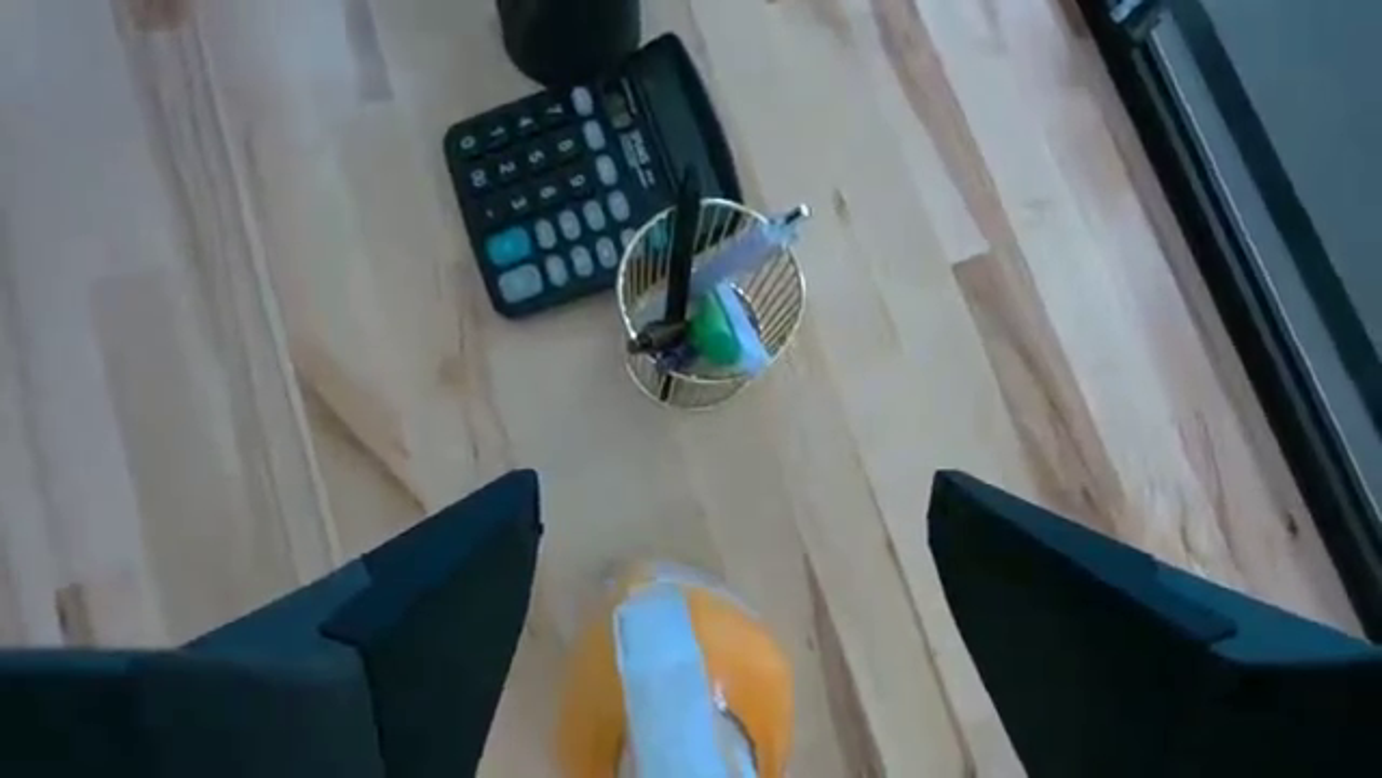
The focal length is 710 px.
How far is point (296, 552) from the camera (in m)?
0.365
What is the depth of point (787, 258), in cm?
30.0
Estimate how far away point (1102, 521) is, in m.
0.386
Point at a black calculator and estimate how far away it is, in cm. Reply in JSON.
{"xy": [564, 161], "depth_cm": 38.2}
